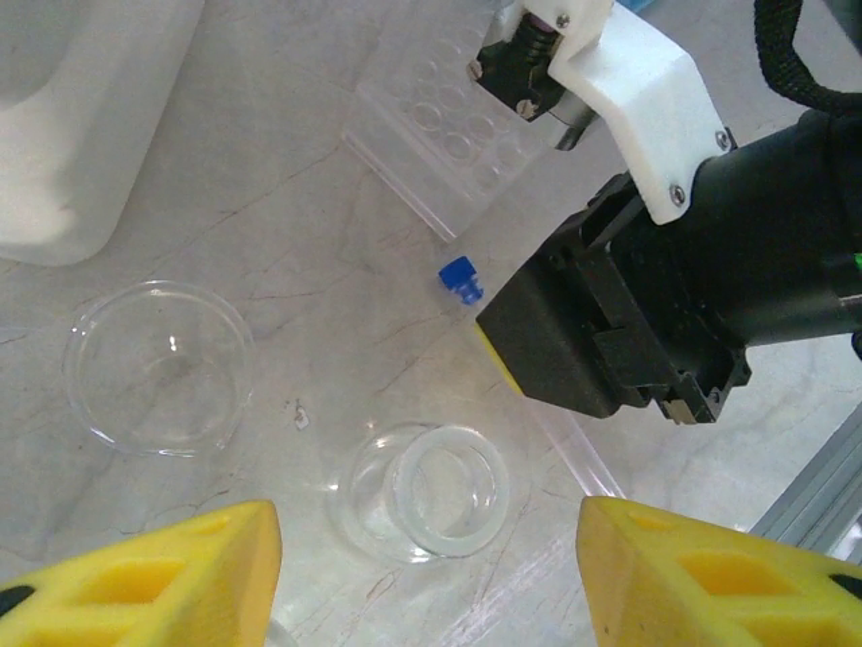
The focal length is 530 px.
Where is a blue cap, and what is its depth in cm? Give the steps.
Location: (459, 279)
Endpoints: (451, 261), (472, 303)
Size in the image = √((472 - 451)² + (303 - 261)²) = 47 px
Actual size ≈ 2.2 cm
Depth = focal length × actual size / size in the image = 530 × 2.2 / 47 = 24.8 cm
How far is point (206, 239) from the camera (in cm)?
21.9
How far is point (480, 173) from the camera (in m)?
0.236
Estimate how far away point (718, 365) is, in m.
0.146
